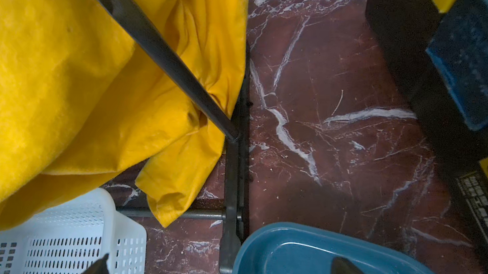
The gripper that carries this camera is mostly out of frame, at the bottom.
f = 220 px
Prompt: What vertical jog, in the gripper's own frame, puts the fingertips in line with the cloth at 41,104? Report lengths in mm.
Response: 53 millimeters up

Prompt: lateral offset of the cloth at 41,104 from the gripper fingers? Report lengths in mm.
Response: 90 millimeters to the left

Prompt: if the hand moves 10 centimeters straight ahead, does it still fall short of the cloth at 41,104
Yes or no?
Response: no

